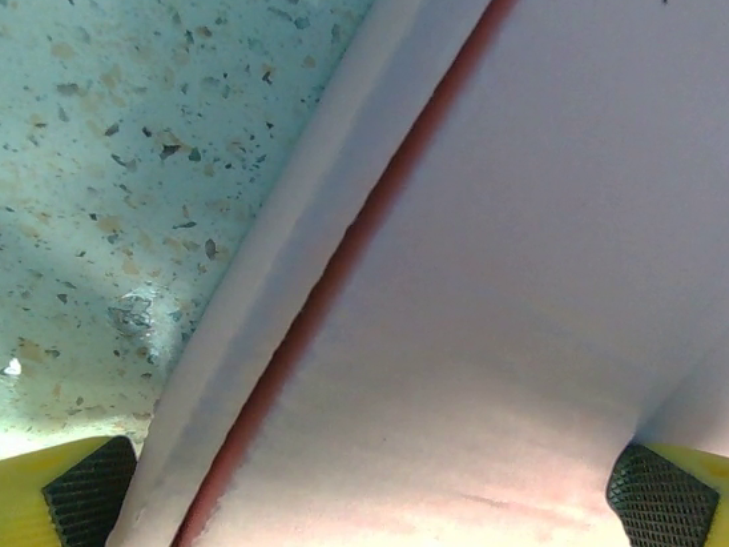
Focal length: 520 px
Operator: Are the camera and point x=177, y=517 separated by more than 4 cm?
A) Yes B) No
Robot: A
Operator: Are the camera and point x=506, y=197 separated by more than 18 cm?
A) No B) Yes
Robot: A
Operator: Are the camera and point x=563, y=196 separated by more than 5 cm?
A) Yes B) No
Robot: A
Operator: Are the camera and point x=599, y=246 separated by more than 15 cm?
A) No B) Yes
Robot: A
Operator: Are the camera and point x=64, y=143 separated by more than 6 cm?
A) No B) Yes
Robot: B
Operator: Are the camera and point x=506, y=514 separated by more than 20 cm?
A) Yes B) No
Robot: B
